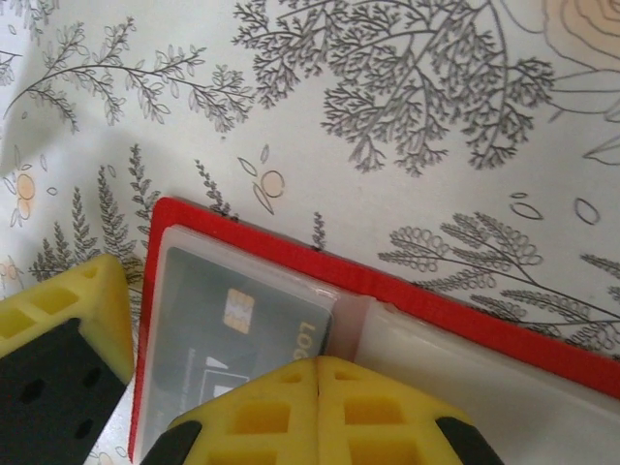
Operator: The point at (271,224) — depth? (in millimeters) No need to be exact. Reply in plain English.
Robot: Around 106 mm.
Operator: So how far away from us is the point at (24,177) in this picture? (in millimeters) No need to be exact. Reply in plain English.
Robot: Its depth is about 161 mm.
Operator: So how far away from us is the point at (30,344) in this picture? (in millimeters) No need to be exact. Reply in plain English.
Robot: I'd say 91 mm.
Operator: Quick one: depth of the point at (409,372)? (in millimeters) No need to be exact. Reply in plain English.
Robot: 87 mm or so.
